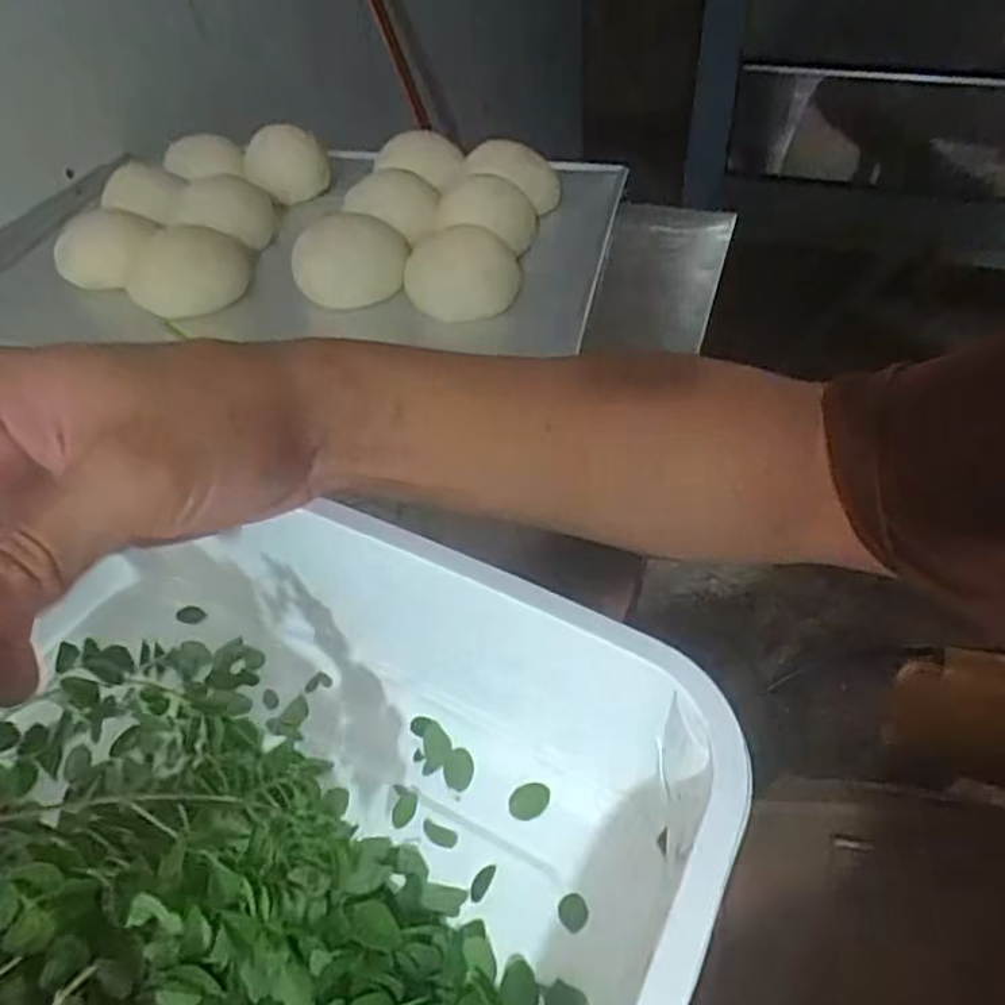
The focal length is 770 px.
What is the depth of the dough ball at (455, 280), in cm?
51.9
